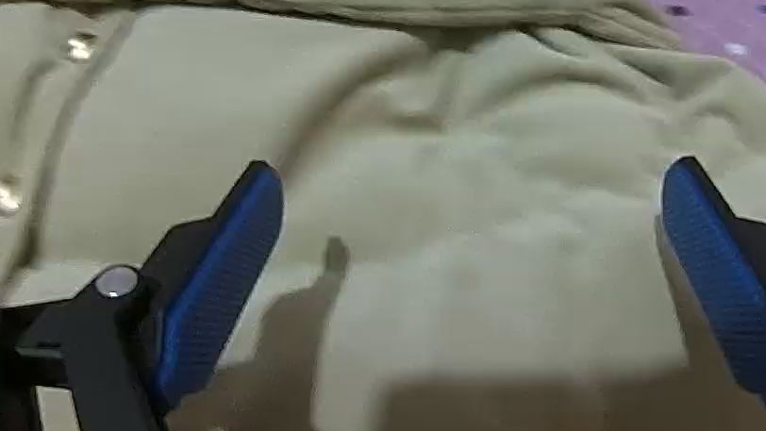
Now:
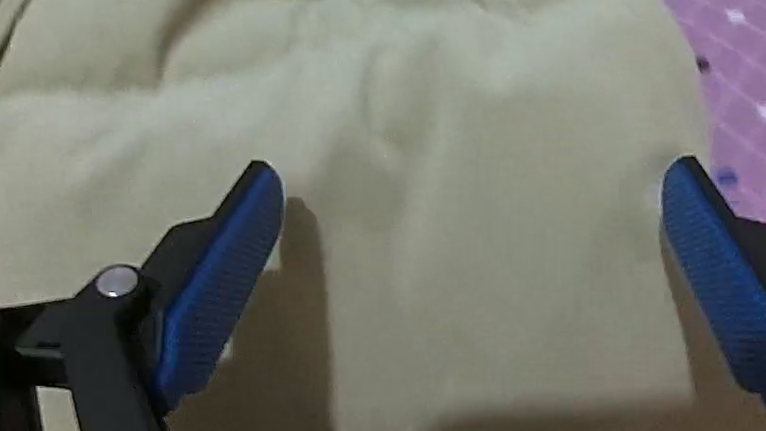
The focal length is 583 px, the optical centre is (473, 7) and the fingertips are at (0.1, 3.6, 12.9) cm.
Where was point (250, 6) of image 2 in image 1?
[363, 147]
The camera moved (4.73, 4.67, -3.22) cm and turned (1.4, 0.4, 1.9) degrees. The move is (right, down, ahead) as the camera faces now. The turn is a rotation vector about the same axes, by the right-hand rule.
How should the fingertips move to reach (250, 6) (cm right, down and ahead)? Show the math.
Match in image 1: (363, 147)
Lens distortion: small
With the camera's turn undone = (363, 147) rotated by (-1.4, -0.4, -1.9) degrees = (363, 166)
Disparity in y = 166 - 6 = 160 px
Pixels from centre = 166 - 7 = 159 px
Depth = (focal length * move down - pixels from centre * move ahead) / disparity = (583 * 4.67 - 159 * (-3.22)) / 160 = (2722.61 - (-511.98)) / 160 = 3234.59 / 160 = 20.2 cm
Right of the camera ≈ -8.1 cm
Down from the camera ≈ 0.0 cm
Offset = (right, down, depth) - fingertips = (-8.1, 0.0, 20.2) - (0.1, 3.6, 12.9) = (-8.2, -3.6, 7.3) cm
Between the fingers? no
